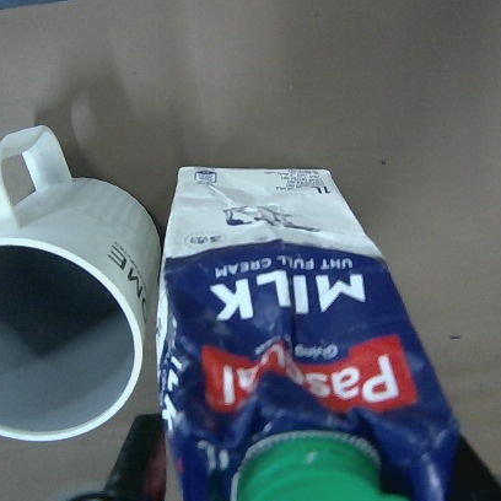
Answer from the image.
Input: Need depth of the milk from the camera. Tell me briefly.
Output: 13.8 cm or so.
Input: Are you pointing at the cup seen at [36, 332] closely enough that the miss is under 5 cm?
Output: no
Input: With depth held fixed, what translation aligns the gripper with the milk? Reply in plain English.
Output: Needs 0.3 cm to the right and 3.3 cm up to point at the milk.
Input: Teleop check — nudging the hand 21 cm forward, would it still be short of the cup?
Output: no
